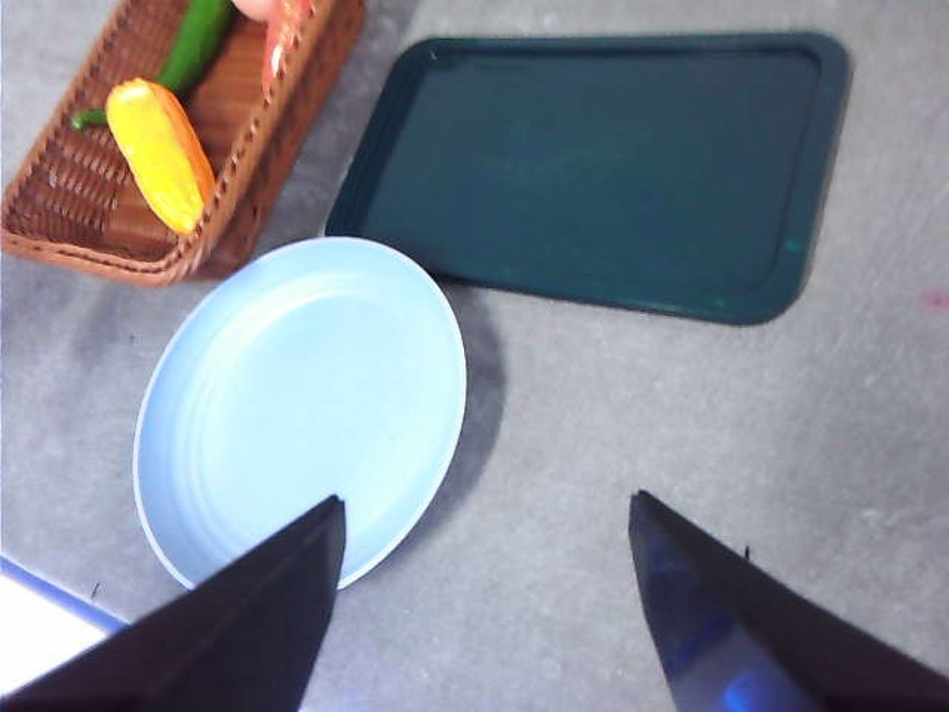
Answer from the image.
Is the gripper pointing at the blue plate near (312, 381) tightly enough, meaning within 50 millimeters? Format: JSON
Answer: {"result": false}
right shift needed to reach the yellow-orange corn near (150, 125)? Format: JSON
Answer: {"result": false}
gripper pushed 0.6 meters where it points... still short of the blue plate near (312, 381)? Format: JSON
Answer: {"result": false}
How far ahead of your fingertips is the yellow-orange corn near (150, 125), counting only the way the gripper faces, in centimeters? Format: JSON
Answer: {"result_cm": 34.5}
